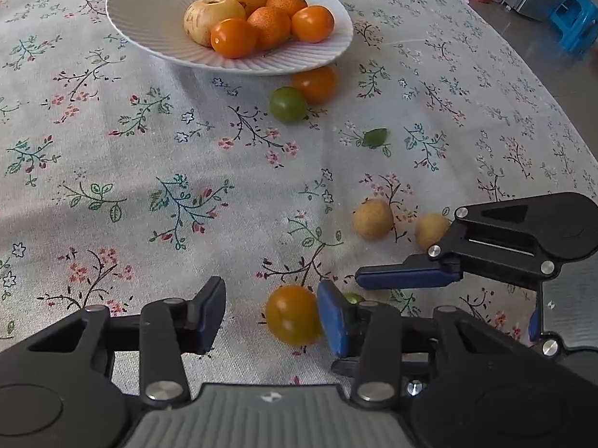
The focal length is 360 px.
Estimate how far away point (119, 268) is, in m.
0.178
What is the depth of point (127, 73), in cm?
24.2
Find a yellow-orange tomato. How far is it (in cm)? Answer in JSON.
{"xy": [234, 38], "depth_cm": 23.3}
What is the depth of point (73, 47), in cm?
24.8
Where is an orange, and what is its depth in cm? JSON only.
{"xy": [312, 23], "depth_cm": 25.2}
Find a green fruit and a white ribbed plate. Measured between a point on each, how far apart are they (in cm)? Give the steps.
Green fruit: at (287, 105), depth ≈ 24.3 cm
White ribbed plate: at (149, 1), depth ≈ 26.3 cm
Offset across the image ≈ 15.9 cm
Depth offset = 26.3 - 24.3 = 2.0 cm
Total distance = √(offset across the image² + depth offset²) = √(15.9² + 2.0²) = 16.0 cm
